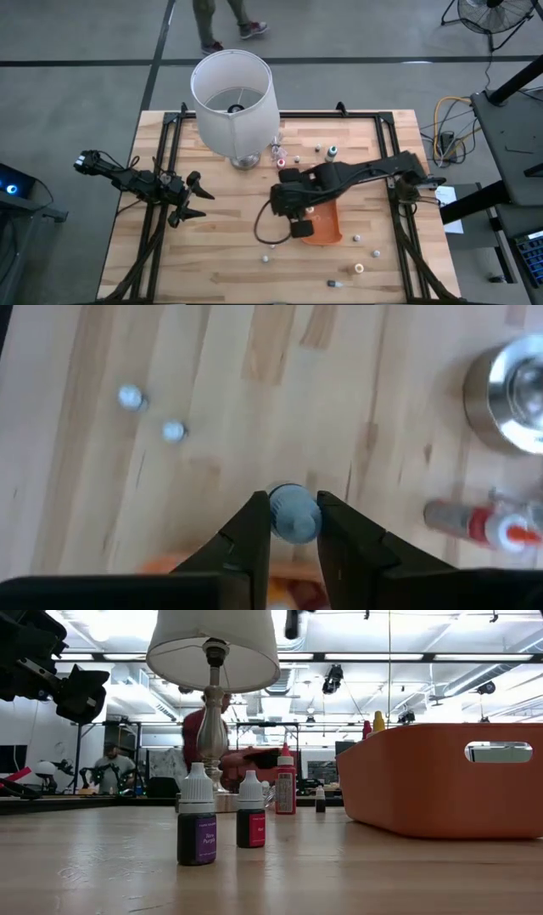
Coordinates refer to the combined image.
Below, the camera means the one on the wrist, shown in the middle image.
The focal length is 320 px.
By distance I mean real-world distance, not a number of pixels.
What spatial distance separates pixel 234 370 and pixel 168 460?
11.3 centimetres

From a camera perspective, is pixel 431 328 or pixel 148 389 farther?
pixel 431 328

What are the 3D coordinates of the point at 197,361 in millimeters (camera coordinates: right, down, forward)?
(-75, -98, 323)

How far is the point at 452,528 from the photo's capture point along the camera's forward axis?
0.977 feet

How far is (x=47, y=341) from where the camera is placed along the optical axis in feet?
1.01

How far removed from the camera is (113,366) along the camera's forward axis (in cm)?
31.3

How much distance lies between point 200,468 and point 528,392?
1.100ft

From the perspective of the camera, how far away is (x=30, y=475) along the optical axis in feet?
0.99

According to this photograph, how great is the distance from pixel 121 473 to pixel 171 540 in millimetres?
83

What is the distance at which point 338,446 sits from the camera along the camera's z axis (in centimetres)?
33.6

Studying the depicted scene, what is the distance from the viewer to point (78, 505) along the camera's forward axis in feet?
1.00

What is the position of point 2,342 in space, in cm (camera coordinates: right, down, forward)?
(-26.1, -11.2, 30.1)

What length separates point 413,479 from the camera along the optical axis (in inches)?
13.53

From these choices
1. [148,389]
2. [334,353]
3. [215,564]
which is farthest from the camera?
[334,353]

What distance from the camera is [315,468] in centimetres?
33.2

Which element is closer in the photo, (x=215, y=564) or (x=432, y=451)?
(x=215, y=564)

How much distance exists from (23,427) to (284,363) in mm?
265
